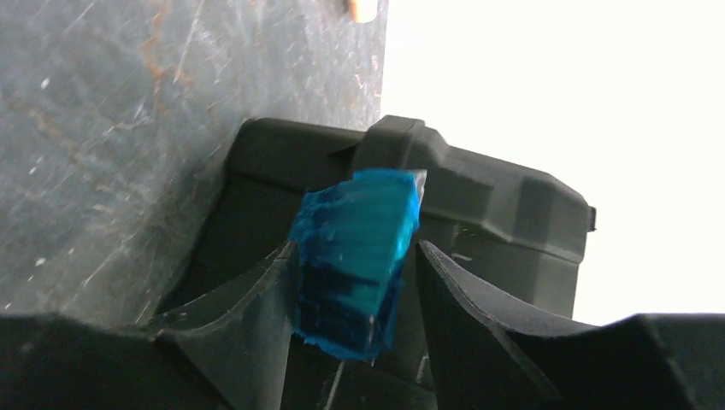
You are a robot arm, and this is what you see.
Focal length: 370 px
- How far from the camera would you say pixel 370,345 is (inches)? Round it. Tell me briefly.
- Maybe 5 inches.
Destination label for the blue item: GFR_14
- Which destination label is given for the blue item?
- The destination label for the blue item is GFR_14.
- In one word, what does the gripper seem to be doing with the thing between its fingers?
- Grasping
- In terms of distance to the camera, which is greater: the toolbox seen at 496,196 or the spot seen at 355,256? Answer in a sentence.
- The toolbox sits farther back.
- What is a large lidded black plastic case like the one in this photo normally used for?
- It is normally used for storing and carrying things such as tools.
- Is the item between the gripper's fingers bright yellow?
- No, it is blue.
